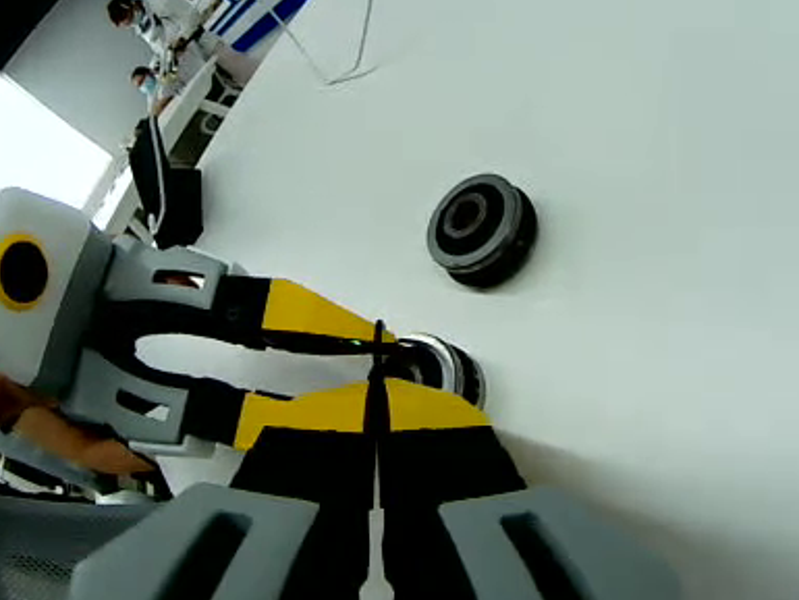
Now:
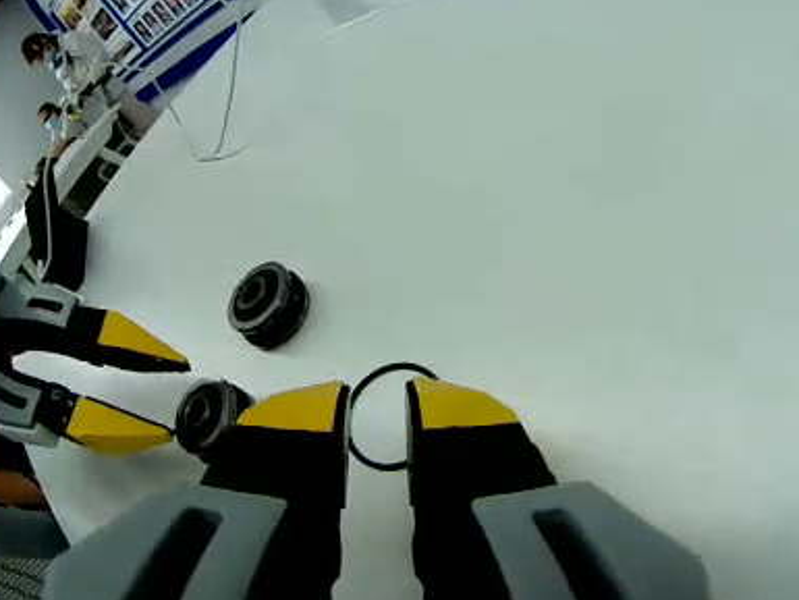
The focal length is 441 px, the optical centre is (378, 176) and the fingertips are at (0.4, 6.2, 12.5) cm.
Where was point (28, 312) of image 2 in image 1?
[154, 290]
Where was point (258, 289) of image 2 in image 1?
[475, 210]
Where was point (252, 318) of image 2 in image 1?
[471, 250]
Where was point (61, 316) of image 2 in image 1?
[203, 292]
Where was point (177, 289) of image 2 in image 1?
[321, 228]
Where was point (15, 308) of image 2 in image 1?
[135, 286]
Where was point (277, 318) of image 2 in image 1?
[507, 248]
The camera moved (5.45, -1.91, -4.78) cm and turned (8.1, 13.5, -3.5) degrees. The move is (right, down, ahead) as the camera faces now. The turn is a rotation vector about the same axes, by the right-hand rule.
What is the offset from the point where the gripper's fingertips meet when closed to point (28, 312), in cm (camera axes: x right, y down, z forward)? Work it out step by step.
In image 1: (154, 290)
Lens distortion: too large to triangulate
Estimated depth: about 16.7 cm
Right of the camera: about -18.2 cm
Down from the camera: about 7.0 cm
From the fingertips = (right, down, depth) - fingertips = (-18.2, 7.0, 16.7) - (0.4, 6.2, 12.5) = (-18.6, 0.8, 4.2) cm
Between the fingers? no
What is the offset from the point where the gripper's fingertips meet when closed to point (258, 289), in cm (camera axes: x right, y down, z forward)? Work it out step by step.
In image 1: (475, 210)
Lens distortion: small
With the camera's turn undone = (475, 210) rotated by (-8.1, -13.5, 3.5) degrees = (366, 275)
Parallax in x = 366 - 258 = 108 px
Pixels from centre = 366 - 378 = -12 px
Depth = (focal length * move right - pixels from centre * move ahead) / parallax = (441 * 5.45 - (-12) * (-4.78)) / 108 = (2403.45 - 57.36) / 108 = 2346.09 / 108 = 21.7 cm
Right of the camera: about -6.2 cm
Down from the camera: about 5.8 cm
From the fingertips = (right, down, depth) - fingertips = (-6.2, 5.8, 21.7) - (0.4, 6.2, 12.5) = (-6.6, -0.4, 9.2) cm
Between the fingers? no
